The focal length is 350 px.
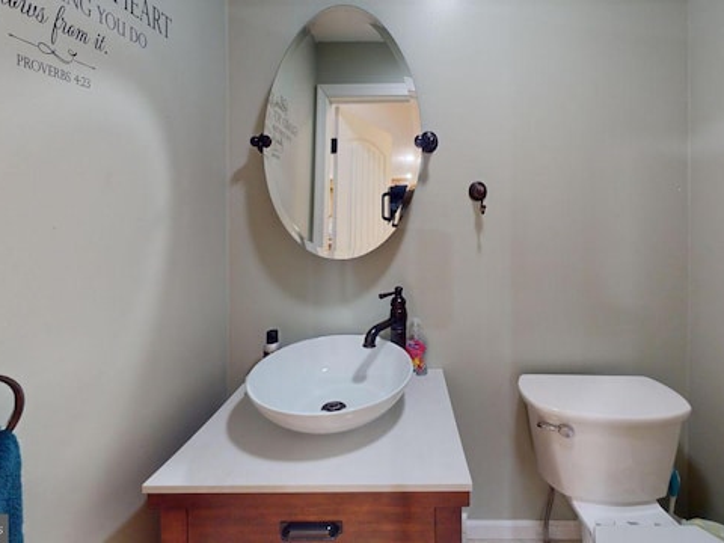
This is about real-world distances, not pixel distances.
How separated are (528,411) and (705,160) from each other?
41.6 inches

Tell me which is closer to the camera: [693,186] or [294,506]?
[294,506]

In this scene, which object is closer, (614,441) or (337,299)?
(614,441)

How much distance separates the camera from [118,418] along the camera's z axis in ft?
2.79

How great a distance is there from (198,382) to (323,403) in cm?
41

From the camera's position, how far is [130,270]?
89 centimetres

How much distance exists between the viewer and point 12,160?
65cm

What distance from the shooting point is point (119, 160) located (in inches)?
33.6

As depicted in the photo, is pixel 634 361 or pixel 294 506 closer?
pixel 294 506

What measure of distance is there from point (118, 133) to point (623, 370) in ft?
5.53

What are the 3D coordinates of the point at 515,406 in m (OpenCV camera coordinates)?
(0.58, 0.51, 1.24)

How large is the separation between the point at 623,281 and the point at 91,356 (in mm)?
1568

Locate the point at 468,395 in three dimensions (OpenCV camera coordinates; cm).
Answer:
(41, 47, 127)

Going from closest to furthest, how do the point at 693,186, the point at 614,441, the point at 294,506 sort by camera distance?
the point at 294,506 → the point at 614,441 → the point at 693,186

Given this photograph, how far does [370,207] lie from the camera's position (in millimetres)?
1258

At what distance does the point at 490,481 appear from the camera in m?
1.27

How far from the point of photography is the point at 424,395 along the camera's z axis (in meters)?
1.06

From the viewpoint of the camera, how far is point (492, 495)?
4.17 feet

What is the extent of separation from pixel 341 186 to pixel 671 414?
4.09 feet

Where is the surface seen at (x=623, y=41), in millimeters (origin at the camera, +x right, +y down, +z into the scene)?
(953, -834, 1156)

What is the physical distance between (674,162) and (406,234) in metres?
1.01

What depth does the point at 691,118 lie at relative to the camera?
3.67 feet

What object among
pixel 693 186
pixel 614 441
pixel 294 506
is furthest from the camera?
pixel 693 186
